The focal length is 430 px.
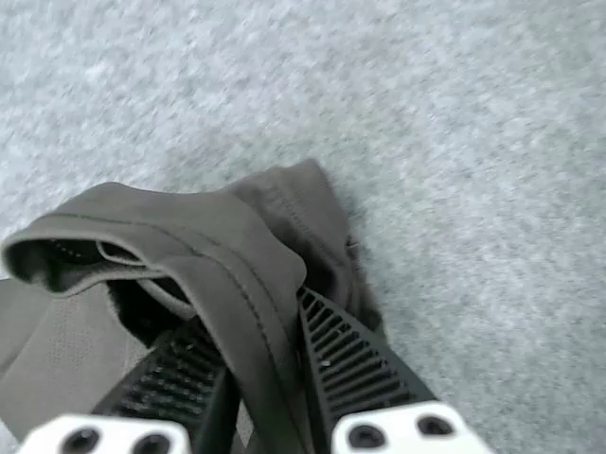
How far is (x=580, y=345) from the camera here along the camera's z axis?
0.752ft

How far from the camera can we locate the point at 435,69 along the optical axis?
277mm

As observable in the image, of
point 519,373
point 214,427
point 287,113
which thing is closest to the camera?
point 214,427

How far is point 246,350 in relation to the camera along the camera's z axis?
0.103 m

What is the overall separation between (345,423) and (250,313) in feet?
0.137

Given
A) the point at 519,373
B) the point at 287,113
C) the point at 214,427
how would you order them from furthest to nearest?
the point at 287,113, the point at 519,373, the point at 214,427

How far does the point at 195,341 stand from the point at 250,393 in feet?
0.059

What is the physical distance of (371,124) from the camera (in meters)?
0.265

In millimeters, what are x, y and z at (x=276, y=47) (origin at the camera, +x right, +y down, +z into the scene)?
(-10, -113, 279)

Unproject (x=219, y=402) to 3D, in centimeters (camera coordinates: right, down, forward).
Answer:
(-1.5, 3.7, 8.8)

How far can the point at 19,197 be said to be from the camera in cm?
24.5

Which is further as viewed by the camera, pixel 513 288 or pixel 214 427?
pixel 513 288

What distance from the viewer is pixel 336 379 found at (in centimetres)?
9.0

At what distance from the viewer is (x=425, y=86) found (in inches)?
10.76

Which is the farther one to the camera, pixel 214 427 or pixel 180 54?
pixel 180 54

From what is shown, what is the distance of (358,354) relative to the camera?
9.6 centimetres

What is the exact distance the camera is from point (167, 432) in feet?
0.235

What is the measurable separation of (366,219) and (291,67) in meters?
0.110

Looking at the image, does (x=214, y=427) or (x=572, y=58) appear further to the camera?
(x=572, y=58)

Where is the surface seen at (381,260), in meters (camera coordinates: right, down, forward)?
(0.050, 0.021, 0.239)

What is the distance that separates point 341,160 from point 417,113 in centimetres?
5.7

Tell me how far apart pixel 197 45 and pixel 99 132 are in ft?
0.271

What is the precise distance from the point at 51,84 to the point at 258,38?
13.1 centimetres
